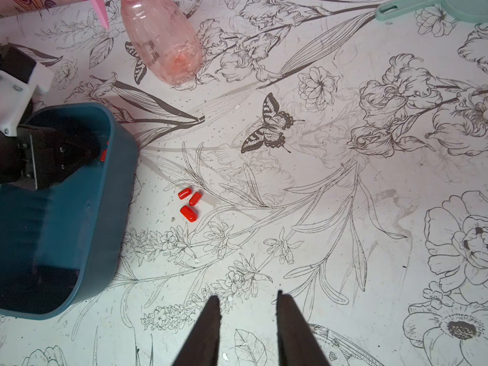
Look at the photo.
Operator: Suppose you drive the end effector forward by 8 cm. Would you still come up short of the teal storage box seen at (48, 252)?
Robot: Yes.
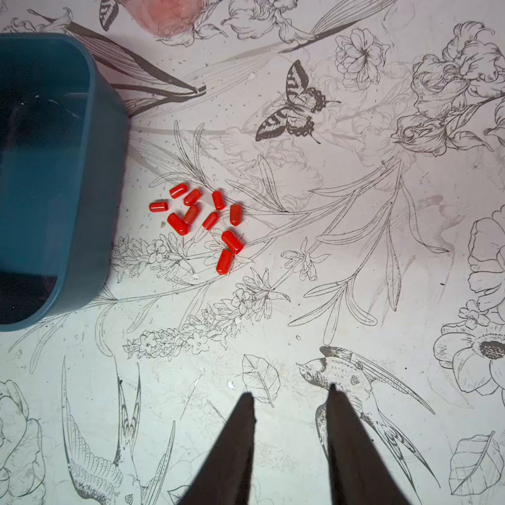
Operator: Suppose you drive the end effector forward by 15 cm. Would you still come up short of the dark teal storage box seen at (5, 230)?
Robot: Yes.
